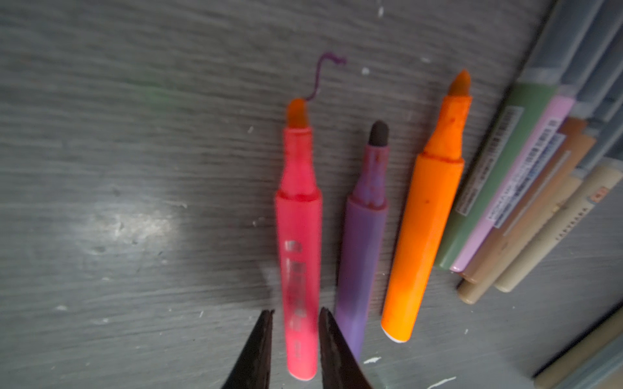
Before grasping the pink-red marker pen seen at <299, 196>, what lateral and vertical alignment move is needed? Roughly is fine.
Right by 0 centimetres and up by 6 centimetres.
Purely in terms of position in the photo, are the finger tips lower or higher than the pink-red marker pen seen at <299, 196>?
Lower.
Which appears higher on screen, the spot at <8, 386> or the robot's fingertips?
The robot's fingertips.
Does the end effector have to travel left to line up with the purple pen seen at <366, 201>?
No.
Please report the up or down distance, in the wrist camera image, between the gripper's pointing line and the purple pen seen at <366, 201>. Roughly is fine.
Up by 5 centimetres.
